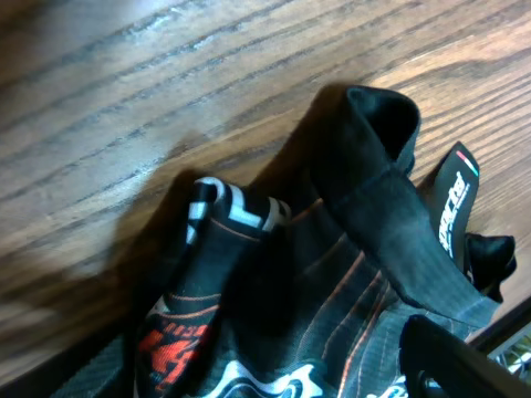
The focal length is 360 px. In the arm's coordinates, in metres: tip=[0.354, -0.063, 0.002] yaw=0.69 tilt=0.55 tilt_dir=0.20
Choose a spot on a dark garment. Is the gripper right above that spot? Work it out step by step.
Dark garment: pixel (312, 265)
Spot straight below the gripper: (271, 327)
Offset right in the image ~ 0.008 m
Offset up in the image ~ 0.026 m
Image right, in the arm's axes = (cos(yaw), sin(yaw)) = (cos(0.69), sin(0.69)) = (0.771, 0.637)
Image up, in the arm's axes = (-sin(yaw), cos(yaw)) = (-0.637, 0.771)
Move = offset right * image right + offset up * image up = 0.008 * (0.771, 0.637) + 0.026 * (-0.637, 0.771) = (-0.010, 0.025) m
Goal = tip + move = (0.354, -0.063) + (-0.010, 0.025) = (0.344, -0.038) m
Length of the move = sqrt((-0.010)**2 + 0.025**2) = 0.027 m
Lined up (within 0.02 m)? 0.027 >= 0.02, so no
